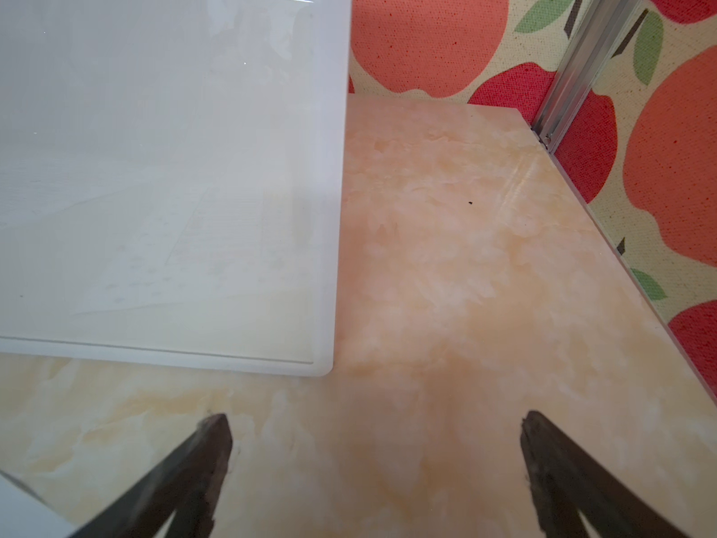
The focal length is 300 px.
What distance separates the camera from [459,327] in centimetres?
19.5

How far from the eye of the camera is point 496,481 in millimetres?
148

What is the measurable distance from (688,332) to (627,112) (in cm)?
22.5

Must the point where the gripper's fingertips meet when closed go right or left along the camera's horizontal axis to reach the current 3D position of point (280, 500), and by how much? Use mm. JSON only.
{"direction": "left", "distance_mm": 40}

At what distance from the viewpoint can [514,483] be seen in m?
0.148

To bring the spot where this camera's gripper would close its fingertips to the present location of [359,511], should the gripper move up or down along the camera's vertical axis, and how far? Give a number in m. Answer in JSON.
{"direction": "down", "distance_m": 0.053}

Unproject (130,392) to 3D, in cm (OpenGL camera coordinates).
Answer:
(-11.5, -5.8, -16.0)

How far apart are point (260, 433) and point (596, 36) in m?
0.509

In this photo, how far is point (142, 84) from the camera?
0.305 ft

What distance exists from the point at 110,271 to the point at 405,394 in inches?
6.00

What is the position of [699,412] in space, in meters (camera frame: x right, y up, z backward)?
(0.207, -0.081, -0.174)

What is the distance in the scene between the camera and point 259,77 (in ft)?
0.295

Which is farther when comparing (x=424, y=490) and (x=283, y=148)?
(x=424, y=490)

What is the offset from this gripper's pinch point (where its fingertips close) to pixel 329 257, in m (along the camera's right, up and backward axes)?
(-0.017, 0.053, -0.027)

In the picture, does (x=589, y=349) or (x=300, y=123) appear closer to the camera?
(x=300, y=123)

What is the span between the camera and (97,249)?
0.129 metres

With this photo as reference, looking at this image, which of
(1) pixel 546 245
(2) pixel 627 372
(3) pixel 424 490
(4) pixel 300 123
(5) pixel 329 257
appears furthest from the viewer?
(1) pixel 546 245

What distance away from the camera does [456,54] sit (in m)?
0.363

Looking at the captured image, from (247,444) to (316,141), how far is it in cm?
13.5

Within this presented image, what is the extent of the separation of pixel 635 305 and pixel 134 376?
0.332 metres

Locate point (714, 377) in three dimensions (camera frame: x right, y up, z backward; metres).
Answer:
(0.292, -0.083, -0.234)

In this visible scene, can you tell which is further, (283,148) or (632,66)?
(632,66)

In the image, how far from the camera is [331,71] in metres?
0.088

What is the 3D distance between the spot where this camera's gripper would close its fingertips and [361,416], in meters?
0.069

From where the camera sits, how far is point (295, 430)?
155 millimetres

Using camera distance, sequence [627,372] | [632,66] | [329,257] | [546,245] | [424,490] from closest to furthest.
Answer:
[329,257]
[424,490]
[627,372]
[546,245]
[632,66]

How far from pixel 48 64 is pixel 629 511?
180 millimetres
